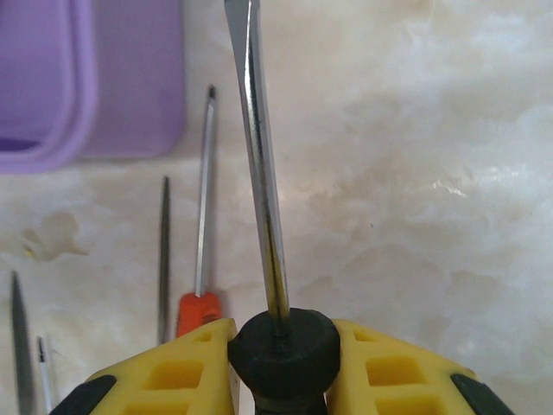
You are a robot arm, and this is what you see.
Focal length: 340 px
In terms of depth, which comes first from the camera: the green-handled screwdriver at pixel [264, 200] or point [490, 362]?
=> The green-handled screwdriver at pixel [264, 200], by the look of it.
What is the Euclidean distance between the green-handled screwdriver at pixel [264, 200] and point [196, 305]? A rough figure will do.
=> I get 11 cm.
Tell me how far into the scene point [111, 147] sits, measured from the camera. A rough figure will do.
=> Maybe 11 cm.
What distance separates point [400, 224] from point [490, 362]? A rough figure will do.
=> Roughly 7 cm in a straight line.
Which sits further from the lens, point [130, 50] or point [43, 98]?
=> point [43, 98]
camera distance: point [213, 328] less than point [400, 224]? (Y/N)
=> Y
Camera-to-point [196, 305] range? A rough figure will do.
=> Looks like 16 cm.
